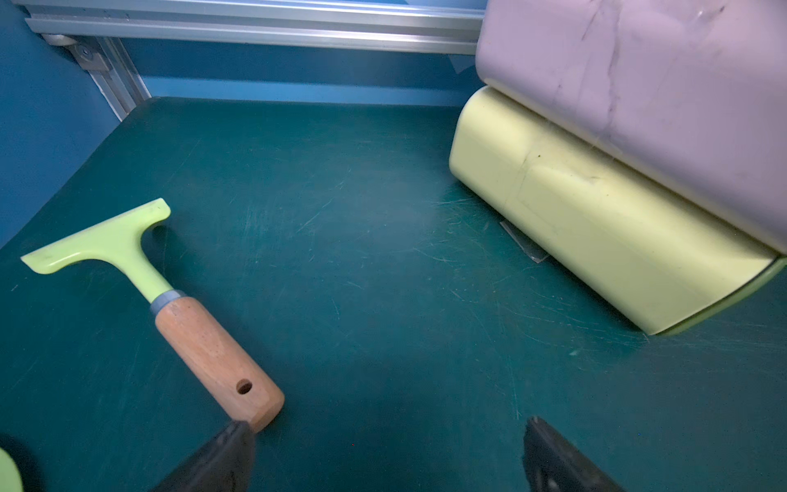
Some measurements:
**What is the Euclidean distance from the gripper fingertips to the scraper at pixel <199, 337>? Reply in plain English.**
About 0.108 m from the scraper at pixel <199, 337>.

